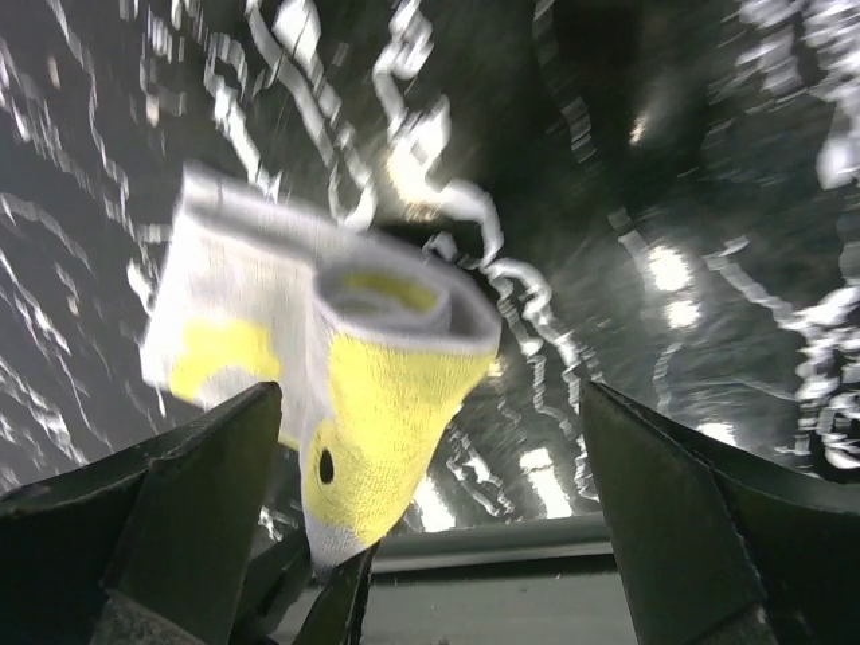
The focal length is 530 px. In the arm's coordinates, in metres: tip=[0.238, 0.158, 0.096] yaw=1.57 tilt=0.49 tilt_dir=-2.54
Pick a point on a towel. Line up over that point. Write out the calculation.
Towel: pixel (374, 335)
Where the gripper would land: (490, 285)
Offset right in the picture ≈ -0.027 m
Offset up in the picture ≈ 0.002 m
Picture right, in the arm's axes = (cos(yaw), sin(yaw)) = (cos(1.57), sin(1.57)) = (0.001, 1.000)
Picture up, in the arm's axes = (-sin(yaw), cos(yaw)) = (-1.000, 0.001)
Move = offset right * picture right + offset up * picture up = -0.027 * (0.001, 1.000) + 0.002 * (-1.000, 0.001) = (-0.002, -0.027) m
New position = tip + move = (0.238, 0.158) + (-0.002, -0.027) = (0.236, 0.131) m
Length of the move = sqrt((-0.002)^2 + (-0.027)^2) = 0.027 m
Lined up before the move (within 0.02 m)? 0.027 >= 0.02, so no
